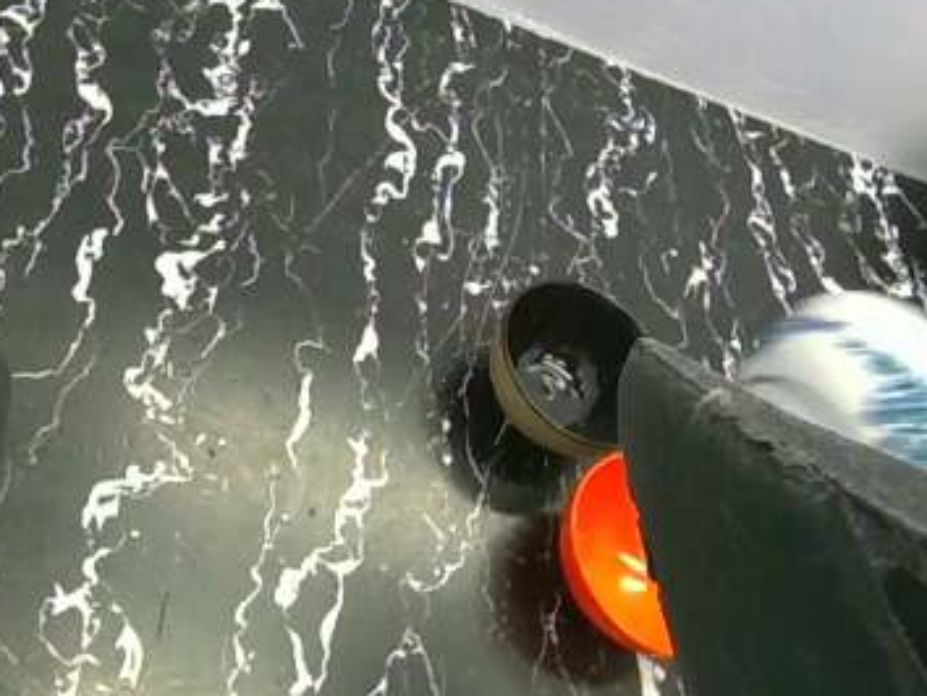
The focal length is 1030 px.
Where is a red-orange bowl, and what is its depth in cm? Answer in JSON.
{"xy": [600, 548], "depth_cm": 58.5}
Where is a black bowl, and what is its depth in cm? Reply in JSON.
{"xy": [561, 346], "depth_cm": 66.0}
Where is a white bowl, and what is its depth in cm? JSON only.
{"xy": [857, 365], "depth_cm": 34.2}
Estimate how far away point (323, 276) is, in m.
0.655
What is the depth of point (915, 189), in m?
0.954
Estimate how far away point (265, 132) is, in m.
0.706
